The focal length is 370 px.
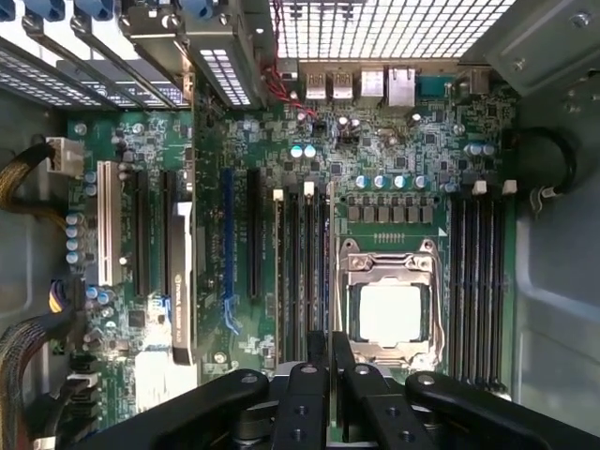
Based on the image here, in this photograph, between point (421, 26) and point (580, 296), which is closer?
point (421, 26)

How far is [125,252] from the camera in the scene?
0.265m

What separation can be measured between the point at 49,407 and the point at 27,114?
19.0 cm

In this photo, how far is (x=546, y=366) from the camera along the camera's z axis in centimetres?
23.0

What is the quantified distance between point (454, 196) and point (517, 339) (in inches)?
4.43

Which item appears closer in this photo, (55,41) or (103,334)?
(55,41)

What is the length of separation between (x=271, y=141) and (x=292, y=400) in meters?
0.203

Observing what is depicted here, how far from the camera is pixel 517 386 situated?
26.0 cm

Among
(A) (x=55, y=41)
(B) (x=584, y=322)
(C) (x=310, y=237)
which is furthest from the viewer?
(C) (x=310, y=237)

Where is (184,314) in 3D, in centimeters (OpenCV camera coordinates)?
(-6.1, 4.5, 19.6)

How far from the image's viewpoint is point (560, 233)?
0.728 feet

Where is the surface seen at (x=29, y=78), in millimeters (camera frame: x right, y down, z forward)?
(-147, -82, 199)

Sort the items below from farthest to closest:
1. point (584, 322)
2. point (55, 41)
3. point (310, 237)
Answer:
point (310, 237) → point (584, 322) → point (55, 41)

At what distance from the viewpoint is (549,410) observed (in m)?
0.226

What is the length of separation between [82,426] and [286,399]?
0.247m

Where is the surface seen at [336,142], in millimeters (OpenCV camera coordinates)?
(26, -61, 261)

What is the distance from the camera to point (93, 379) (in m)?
0.265

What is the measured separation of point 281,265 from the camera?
26.0cm

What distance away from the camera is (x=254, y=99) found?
0.787 feet

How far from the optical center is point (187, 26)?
0.152 m

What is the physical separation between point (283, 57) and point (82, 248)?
0.634ft

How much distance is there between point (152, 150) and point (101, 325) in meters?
0.133

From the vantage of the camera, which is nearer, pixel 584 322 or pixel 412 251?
pixel 584 322
